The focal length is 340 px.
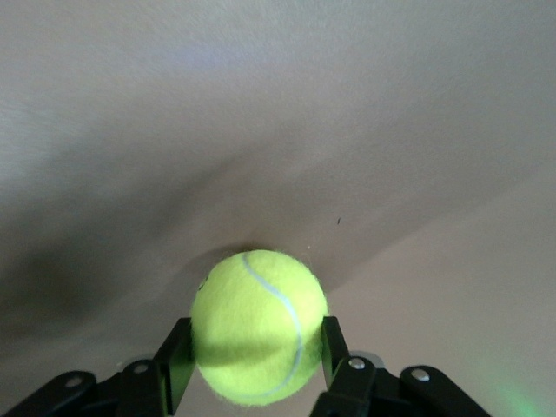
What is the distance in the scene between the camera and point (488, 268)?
23.7 centimetres

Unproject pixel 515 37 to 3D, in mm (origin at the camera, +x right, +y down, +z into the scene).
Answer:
(123, -90, 174)

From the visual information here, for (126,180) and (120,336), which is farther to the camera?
(120,336)

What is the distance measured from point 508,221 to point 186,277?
0.693ft

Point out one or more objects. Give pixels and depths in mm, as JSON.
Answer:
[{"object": "ball", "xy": [259, 326], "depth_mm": 139}]

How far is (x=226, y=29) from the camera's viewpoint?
0.149 metres

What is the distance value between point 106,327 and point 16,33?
0.509 feet

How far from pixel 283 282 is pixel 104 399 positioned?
78 mm

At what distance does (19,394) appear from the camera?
0.668 ft

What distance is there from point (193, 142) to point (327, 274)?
0.376ft

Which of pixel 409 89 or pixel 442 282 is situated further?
pixel 442 282

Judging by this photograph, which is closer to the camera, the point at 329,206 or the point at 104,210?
the point at 104,210

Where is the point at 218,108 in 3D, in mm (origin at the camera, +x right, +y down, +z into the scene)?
(-30, -49, 162)

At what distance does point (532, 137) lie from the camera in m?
0.200

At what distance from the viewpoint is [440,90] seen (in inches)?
7.02

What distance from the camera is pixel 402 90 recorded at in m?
0.175

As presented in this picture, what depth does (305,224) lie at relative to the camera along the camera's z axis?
0.195 m

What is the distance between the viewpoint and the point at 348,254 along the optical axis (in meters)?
0.209
